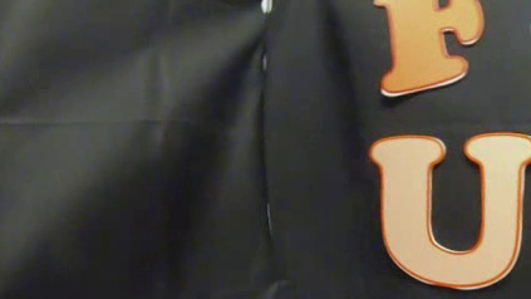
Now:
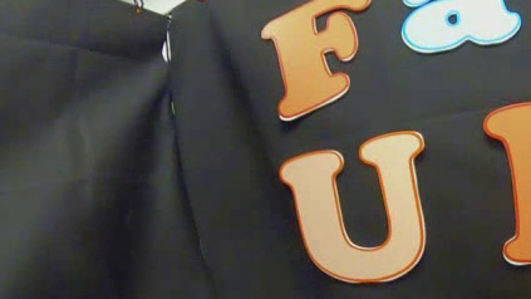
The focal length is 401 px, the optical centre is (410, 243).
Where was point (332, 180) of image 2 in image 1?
[427, 170]
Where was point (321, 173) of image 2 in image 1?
[417, 161]
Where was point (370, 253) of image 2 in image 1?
[454, 256]
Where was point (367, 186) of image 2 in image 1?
[466, 185]
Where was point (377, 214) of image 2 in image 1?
[470, 217]
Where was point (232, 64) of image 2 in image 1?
[337, 27]
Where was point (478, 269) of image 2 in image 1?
out of view
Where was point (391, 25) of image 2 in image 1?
[521, 16]
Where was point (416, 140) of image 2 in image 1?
out of view
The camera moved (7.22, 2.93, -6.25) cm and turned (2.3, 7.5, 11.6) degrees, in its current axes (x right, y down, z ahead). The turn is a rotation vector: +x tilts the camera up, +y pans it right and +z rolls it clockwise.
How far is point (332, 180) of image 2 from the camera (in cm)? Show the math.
Same point in image 1: (427, 170)
Lens distortion: too large to triangulate
Estimated depth: about 83.4 cm
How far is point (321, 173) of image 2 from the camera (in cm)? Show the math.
Same point in image 1: (417, 161)
Lens distortion: too large to triangulate
Estimated depth: about 84.2 cm
